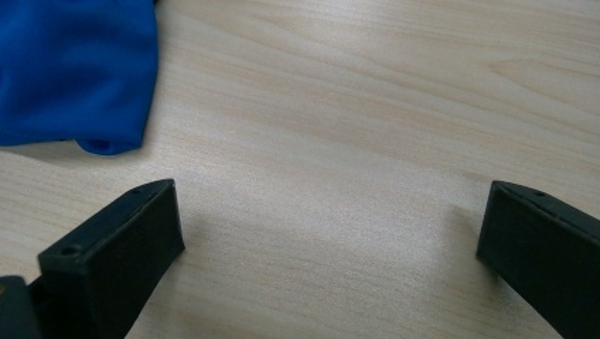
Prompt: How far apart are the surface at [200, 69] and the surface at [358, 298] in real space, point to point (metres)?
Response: 0.102 metres

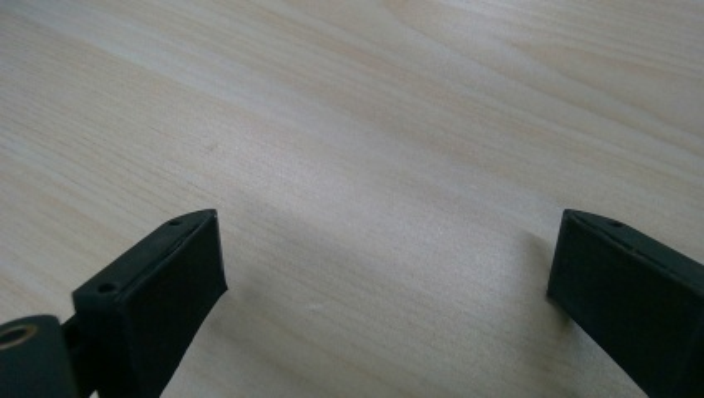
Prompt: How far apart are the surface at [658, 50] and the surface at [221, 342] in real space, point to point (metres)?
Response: 0.166 metres

